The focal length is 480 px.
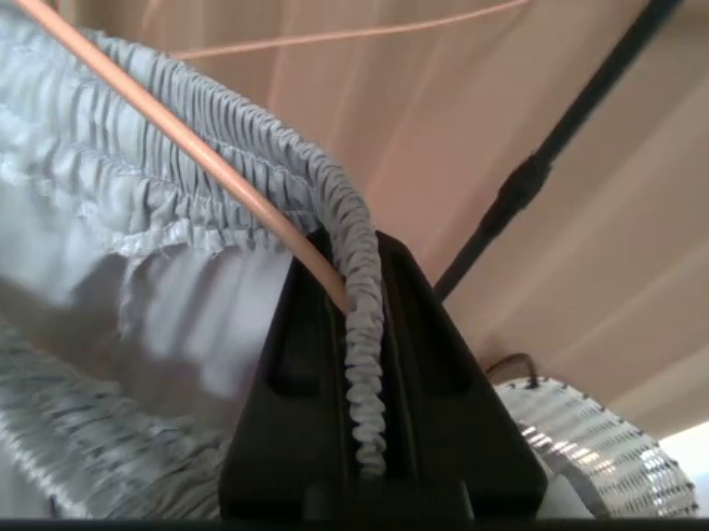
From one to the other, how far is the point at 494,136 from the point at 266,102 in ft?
1.099

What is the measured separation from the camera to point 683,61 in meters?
0.621

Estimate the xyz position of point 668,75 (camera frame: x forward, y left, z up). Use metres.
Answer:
(0.635, -0.395, 0.240)

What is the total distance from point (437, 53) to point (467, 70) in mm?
46

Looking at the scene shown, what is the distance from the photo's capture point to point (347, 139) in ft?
2.416

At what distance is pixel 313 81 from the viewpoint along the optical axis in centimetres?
65.9

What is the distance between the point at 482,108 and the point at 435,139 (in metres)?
0.080

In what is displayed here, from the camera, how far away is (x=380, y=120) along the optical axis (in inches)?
27.85

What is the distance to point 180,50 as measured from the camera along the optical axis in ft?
2.079

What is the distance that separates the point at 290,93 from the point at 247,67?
0.068 metres

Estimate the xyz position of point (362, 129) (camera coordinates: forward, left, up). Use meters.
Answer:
(0.720, -0.011, 0.204)

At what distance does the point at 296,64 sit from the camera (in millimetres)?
639

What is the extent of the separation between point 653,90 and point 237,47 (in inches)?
21.55

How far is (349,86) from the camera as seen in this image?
0.664m

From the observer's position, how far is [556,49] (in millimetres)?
606

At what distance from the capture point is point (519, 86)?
0.650 meters

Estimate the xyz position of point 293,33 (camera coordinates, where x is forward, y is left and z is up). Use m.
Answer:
(0.606, 0.079, 0.297)
